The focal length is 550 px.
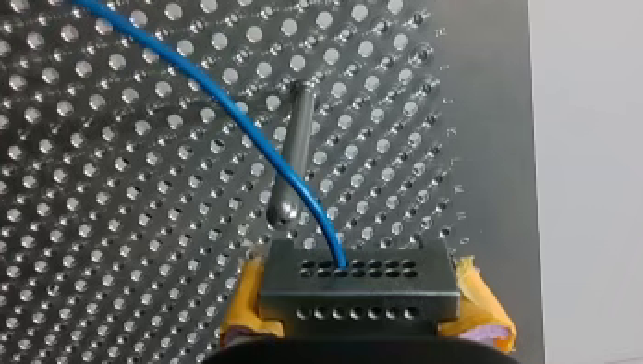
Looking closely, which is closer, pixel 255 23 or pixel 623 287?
pixel 255 23

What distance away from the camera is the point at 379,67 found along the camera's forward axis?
324 millimetres

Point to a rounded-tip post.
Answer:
(291, 161)

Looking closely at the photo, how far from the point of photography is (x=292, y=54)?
1.055ft

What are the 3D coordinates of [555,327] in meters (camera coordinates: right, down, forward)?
(0.519, 0.324, 1.206)

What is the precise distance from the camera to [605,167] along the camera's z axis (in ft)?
3.000

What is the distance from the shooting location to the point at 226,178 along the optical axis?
0.358 meters

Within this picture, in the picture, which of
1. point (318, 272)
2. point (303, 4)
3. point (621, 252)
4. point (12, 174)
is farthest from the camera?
point (621, 252)

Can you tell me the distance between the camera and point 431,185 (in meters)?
0.354

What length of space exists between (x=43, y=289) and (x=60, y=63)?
0.161m

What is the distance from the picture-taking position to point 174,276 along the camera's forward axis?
38.6 centimetres

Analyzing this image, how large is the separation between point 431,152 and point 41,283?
27.8 centimetres

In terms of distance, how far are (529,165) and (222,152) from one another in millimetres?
193

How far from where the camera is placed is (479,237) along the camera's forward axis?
0.370 metres

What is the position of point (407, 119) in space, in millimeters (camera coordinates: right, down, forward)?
(52, -38, 336)

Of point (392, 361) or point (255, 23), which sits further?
point (255, 23)

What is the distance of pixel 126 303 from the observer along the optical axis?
397 mm

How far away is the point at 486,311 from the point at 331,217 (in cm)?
24.7
